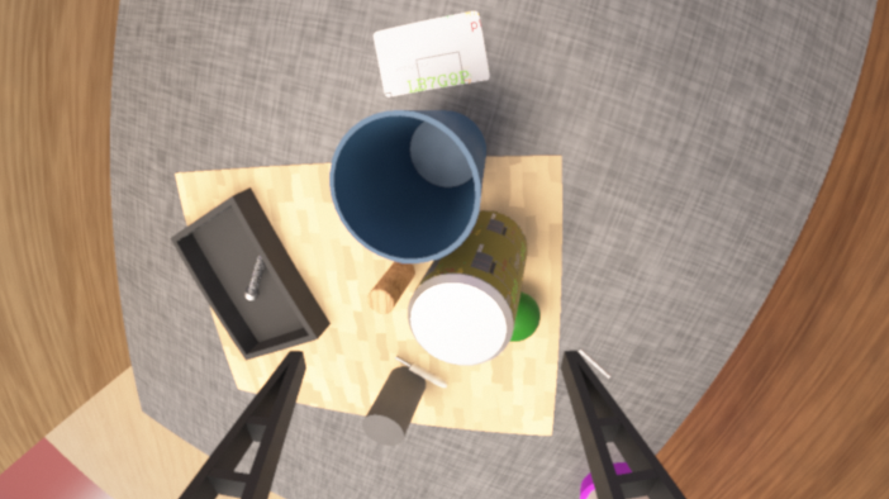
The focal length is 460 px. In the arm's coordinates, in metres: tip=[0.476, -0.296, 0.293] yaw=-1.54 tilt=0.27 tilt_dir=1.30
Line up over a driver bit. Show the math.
Driver bit: pixel (594, 362)
Where the gripper would land: (517, 157)
Offset right in the image ≈ 0.085 m
Offset up in the image ≈ -0.183 m
Image right, in the arm's axes = (cos(yaw), sin(yaw)) = (cos(-1.54), sin(-1.54)) = (0.031, -1.000)
Image up, in the arm's axes = (-sin(yaw), cos(yaw)) = (1.000, 0.031)
Move = offset right × image right + offset up × image up = 0.085 × (0.031, -1.000) + (-0.183) × (1.000, 0.031) = (-0.180, -0.091) m
Goal = tip + move = (0.476, -0.296) + (-0.180, -0.091) = (0.296, -0.387) m
Length of the move = √((-0.180)² + (-0.091)²) = 0.202 m
Lined up before the move (within 0.02 m)? 0.202 ≥ 0.02, so no
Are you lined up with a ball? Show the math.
Ball: pixel (526, 318)
Where the gripper would land: (517, 157)
Offset right in the image ≈ 0.017 m
Offset up in the image ≈ -0.119 m
Image right, in the arm's axes = (cos(yaw), sin(yaw)) = (cos(-1.54), sin(-1.54)) = (0.031, -1.000)
Image up, in the arm's axes = (-sin(yaw), cos(yaw)) = (1.000, 0.031)
Move = offset right × image right + offset up × image up = 0.017 × (0.031, -1.000) + (-0.119) × (1.000, 0.031) = (-0.118, -0.021) m
Goal = tip + move = (0.476, -0.296) + (-0.118, -0.021) = (0.358, -0.317) m
Length of the move = √((-0.118)² + (-0.021)²) = 0.120 m
Lined up (within 0.02 m)? 0.120 ≥ 0.02, so no
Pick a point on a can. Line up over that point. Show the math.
Can: pixel (471, 294)
Where the gripper would land: (517, 157)
Offset right in the image ≈ -0.013 m
Offset up in the image ≈ -0.054 m
Image right, in the arm's axes = (cos(yaw), sin(yaw)) = (cos(-1.54), sin(-1.54)) = (0.031, -1.000)
Image up, in the arm's axes = (-sin(yaw), cos(yaw)) = (1.000, 0.031)
Move = offset right × image right + offset up × image up = -0.013 × (0.031, -1.000) + (-0.054) × (1.000, 0.031) = (-0.054, 0.011) m
Goal = tip + move = (0.476, -0.296) + (-0.054, 0.011) = (0.422, -0.285) m
Length of the move = √((-0.054)² + 0.011²) = 0.055 m
Lined up before the move (within 0.02 m)? 0.055 ≥ 0.02, so no
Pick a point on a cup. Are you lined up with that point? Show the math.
Cup: pixel (409, 183)
Where the gripper would land: (517, 157)
Offset right in the image ≈ -0.080 m
Offset up in the image ≈ -0.019 m
Image right, in the arm's axes = (cos(yaw), sin(yaw)) = (cos(-1.54), sin(-1.54)) = (0.031, -1.000)
Image up, in the arm's axes = (-sin(yaw), cos(yaw)) = (1.000, 0.031)
Move = offset right × image right + offset up × image up = -0.080 × (0.031, -1.000) + (-0.019) × (1.000, 0.031) = (-0.021, 0.079) m
Goal = tip + move = (0.476, -0.296) + (-0.021, 0.079) = (0.455, -0.217) m
Length of the move = √((-0.021)² + 0.079²) = 0.082 m
Lined up (within 0.02 m)? 0.082 ≥ 0.02, so no
